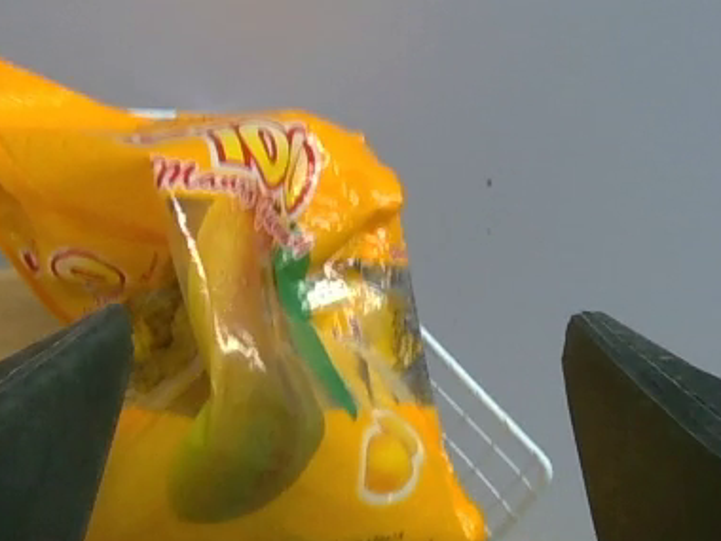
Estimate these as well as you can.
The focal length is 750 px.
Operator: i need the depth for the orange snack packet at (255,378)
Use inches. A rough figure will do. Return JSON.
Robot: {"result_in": 6}
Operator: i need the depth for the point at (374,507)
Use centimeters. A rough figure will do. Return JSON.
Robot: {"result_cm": 18}
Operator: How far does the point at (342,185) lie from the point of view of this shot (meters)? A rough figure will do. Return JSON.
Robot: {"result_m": 0.23}
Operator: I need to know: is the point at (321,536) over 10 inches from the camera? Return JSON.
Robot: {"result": false}
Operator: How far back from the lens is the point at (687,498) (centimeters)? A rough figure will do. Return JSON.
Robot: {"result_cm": 9}
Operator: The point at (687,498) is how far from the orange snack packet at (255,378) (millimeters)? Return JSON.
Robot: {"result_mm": 92}
